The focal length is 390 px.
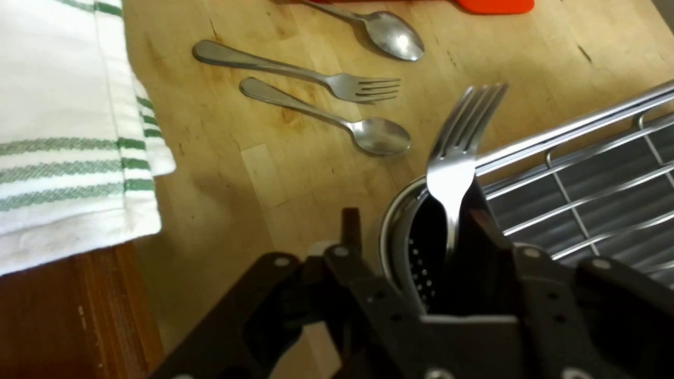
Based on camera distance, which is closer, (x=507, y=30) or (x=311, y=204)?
(x=311, y=204)

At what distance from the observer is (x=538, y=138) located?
0.240 m

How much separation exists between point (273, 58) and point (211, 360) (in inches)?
13.38

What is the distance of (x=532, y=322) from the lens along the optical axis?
86 mm

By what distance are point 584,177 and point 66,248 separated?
0.353 metres

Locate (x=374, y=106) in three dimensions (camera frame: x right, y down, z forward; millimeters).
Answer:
(33, -82, 372)

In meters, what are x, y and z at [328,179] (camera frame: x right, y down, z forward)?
(-0.010, -0.010, 0.353)

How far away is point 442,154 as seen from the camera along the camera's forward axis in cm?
17.9

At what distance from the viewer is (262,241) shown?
338 mm

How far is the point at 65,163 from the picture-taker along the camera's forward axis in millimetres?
179

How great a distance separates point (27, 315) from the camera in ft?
0.540

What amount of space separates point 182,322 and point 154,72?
229mm

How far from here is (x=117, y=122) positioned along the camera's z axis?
20.2cm

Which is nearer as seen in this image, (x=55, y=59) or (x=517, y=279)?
(x=517, y=279)

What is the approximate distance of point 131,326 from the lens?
0.575 ft

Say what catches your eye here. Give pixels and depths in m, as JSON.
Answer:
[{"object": "fork", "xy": [453, 176], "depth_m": 0.184}]

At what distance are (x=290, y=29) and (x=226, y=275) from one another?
24.4cm

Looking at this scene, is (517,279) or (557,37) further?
(557,37)
